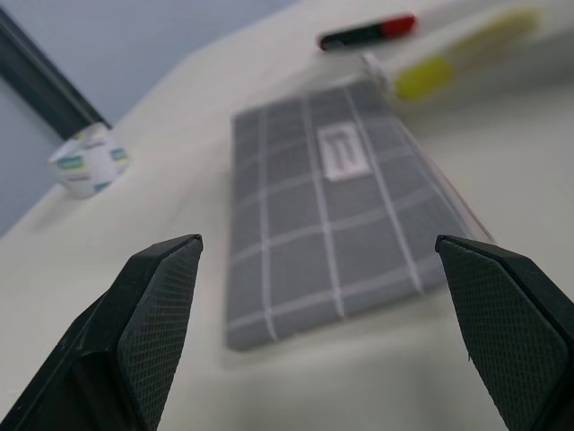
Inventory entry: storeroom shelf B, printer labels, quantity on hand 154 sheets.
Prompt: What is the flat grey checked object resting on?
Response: A white tabletop

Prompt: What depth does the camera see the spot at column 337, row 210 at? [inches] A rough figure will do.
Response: 8

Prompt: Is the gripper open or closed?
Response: The gripper is open, with a wide gap between its two fingers.

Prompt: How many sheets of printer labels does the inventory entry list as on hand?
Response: The entry lists 154 sheets on hand.

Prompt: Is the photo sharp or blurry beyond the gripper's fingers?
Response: The scene beyond the fingers looks blurry and out of focus.

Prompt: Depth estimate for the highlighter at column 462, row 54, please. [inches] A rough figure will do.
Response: 10

